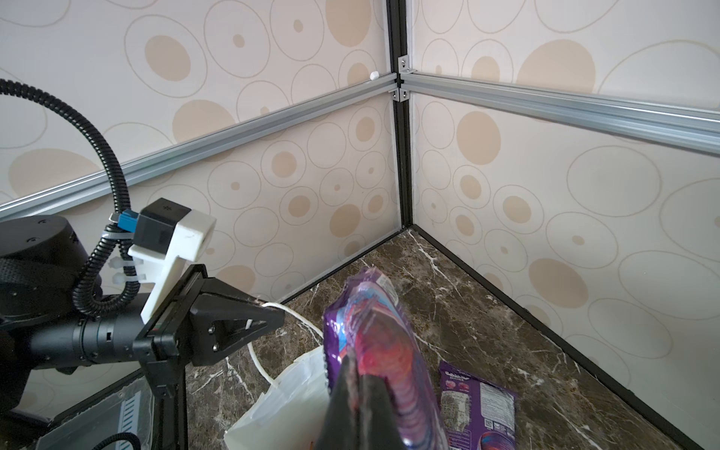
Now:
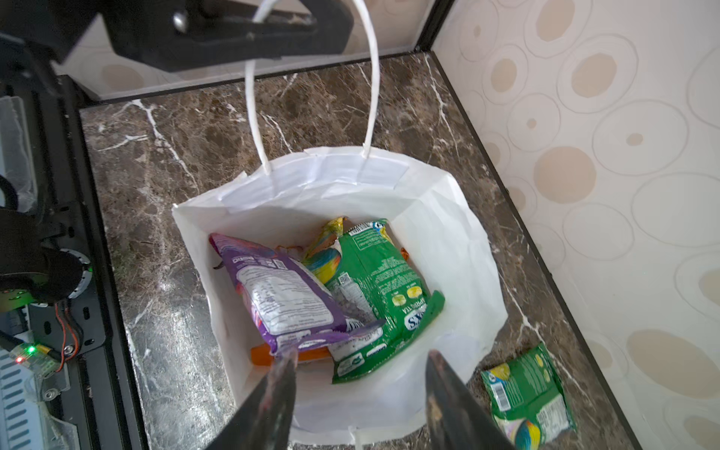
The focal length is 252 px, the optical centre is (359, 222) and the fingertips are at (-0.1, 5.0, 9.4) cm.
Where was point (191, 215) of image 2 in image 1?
[236, 435]
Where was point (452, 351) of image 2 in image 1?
out of view
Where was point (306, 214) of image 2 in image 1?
[322, 402]
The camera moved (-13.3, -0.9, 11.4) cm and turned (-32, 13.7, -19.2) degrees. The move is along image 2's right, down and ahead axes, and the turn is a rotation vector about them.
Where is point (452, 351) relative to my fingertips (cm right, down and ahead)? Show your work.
Same point in image 1: out of view, so can't triangulate
Estimated depth ≈ 20.3 cm
Right of the camera ≈ 7.5 cm
Down from the camera ≈ 9.8 cm
Offset = (right, down, depth) - fingertips = (7.5, 9.8, 20.3) - (-0.1, 5.0, 9.4) = (7.6, 4.8, 10.9) cm
Would closing now pinch that exact spot? no
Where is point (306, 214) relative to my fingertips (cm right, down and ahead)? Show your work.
Same point in image 1: (322, 402)
Lens distortion: small
Corrected for the turn = (322, 402) rotated by (32, -13.7, 19.2) degrees = (239, 217)
Disparity in x = 239 - 306 = -67 px
Pixels from centre = 239 - 359 = -120 px
Depth = (focal length · move right - pixels from centre · move ahead) / disparity = (252 · (-13.3) - (-120) · 11.4) / (-67) = (-3351.6 - (-1368)) / (-67) = -1983.6 / (-67) = 29.6 cm
Right of the camera = (x - centre x) · depth / focal length = (306 - 359) · 29.6 / 252 = -6.2 cm
Down from the camera = (y - centre y) · depth / focal length = (214 - 222) · 29.6 / 252 = -0.9 cm
Offset = (right, down, depth) - fingertips = (-6.2, -0.9, 29.6) - (-0.1, 5.0, 9.4) = (-6.1, -5.9, 20.2) cm
Would closing now pinch that exact spot? no
